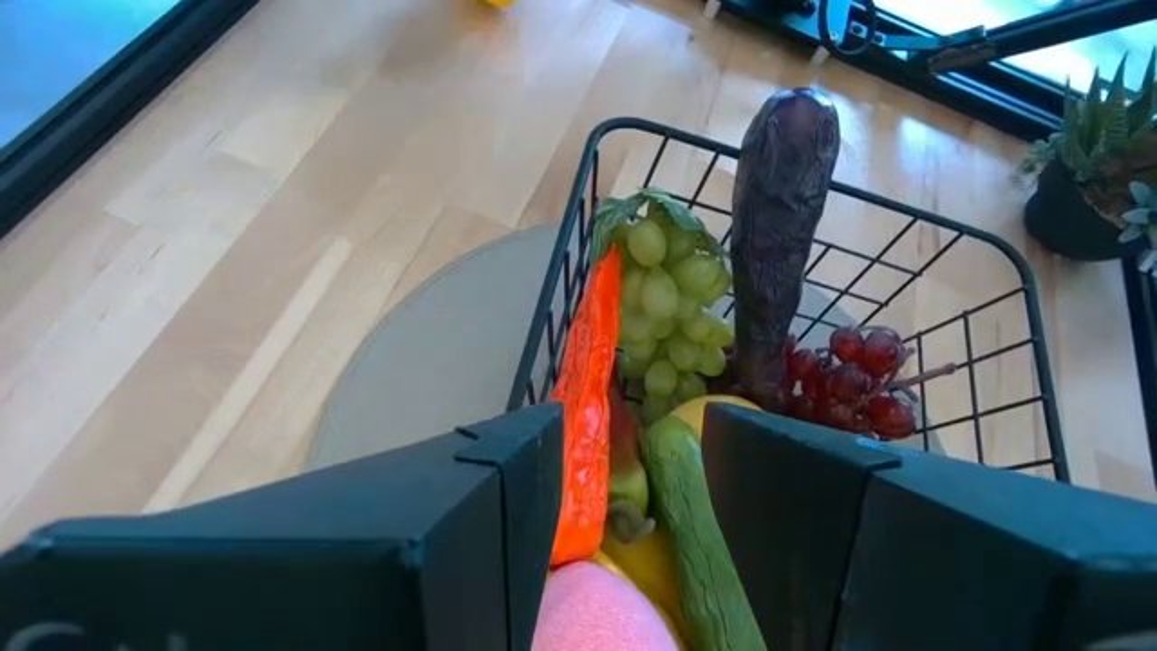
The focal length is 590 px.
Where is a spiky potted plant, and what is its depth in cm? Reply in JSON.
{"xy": [1094, 156], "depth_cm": 44.4}
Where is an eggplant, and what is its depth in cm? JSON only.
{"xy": [789, 152], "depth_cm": 23.9}
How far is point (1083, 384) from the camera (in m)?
0.438
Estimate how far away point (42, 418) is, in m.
0.274
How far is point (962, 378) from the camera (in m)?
0.414
